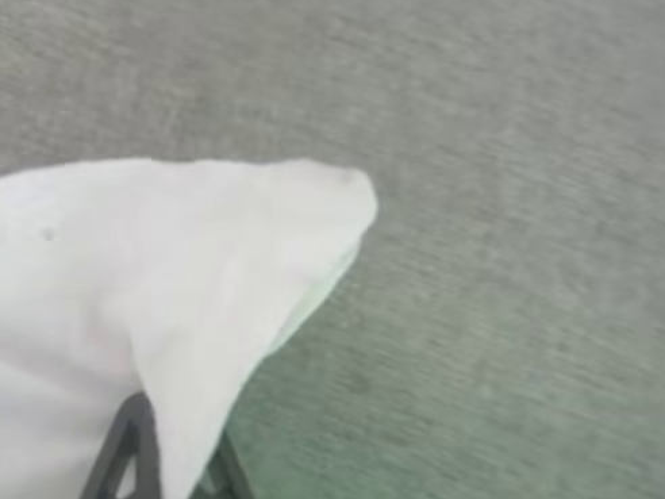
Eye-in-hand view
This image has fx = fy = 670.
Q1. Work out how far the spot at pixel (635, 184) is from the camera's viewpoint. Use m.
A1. 0.167

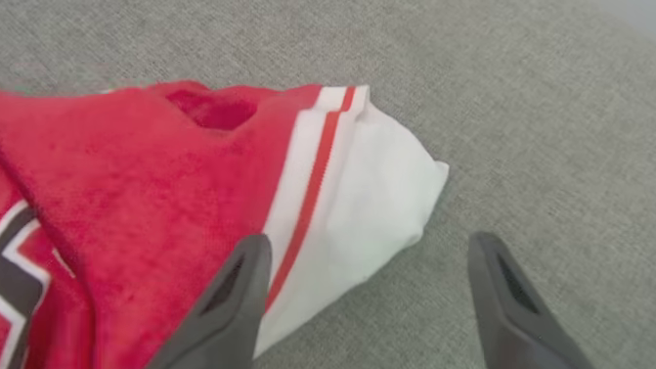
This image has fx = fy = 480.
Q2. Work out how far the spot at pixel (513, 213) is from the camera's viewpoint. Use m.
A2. 0.195

